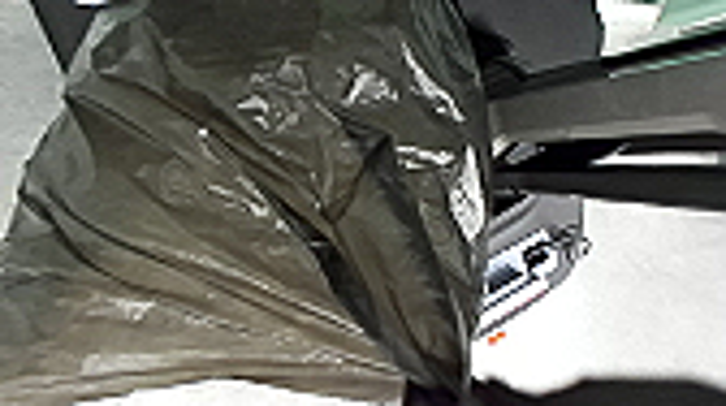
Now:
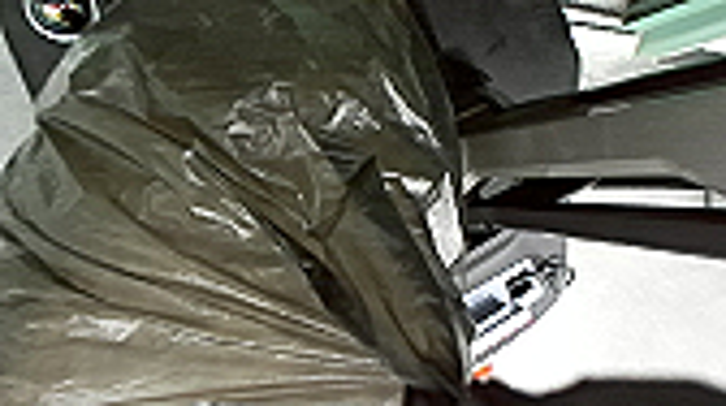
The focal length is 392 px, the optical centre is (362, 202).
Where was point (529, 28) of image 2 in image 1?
out of view
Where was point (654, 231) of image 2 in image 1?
[691, 187]
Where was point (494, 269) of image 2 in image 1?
[512, 240]
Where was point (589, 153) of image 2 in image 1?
[629, 109]
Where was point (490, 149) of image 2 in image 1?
[518, 114]
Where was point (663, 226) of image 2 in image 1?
[701, 183]
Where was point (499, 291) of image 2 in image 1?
[515, 261]
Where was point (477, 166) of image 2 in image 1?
[507, 128]
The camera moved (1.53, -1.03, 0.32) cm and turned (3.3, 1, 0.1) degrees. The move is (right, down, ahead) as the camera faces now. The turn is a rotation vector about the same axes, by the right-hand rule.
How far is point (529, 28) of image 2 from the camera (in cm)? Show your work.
In image 1: out of view, so can't triangulate
Depth by eye: about 55.1 cm
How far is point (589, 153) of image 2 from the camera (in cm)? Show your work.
In image 1: (629, 109)
Lens distortion: small
Corrected for the turn = (629, 109) rotated by (-3.3, -1, -0.1) degrees = (616, 133)
Shift in x = 616 - 589 = 27 px
Pixels from centre = 616 - 362 = 254 px
Depth = (focal length * move right - pixels from centre * move ahead) / shift = (392 * 1.53 - 254 * 0.32) / 27 = (599.76 - 81.28) / 27 = 518.48 / 27 = 19.2 cm
